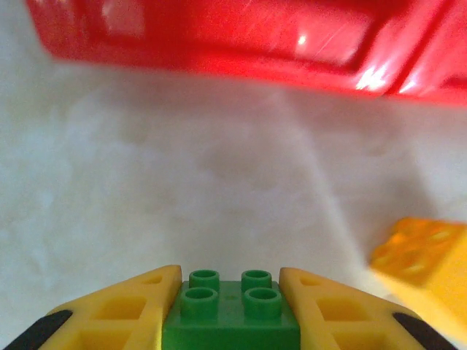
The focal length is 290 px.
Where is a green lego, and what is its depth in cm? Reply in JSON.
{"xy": [213, 316], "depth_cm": 6.8}
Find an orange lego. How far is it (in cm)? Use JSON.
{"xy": [420, 262], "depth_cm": 10.6}
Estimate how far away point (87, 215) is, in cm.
11.7
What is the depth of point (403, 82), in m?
0.101
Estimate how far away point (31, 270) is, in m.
0.113
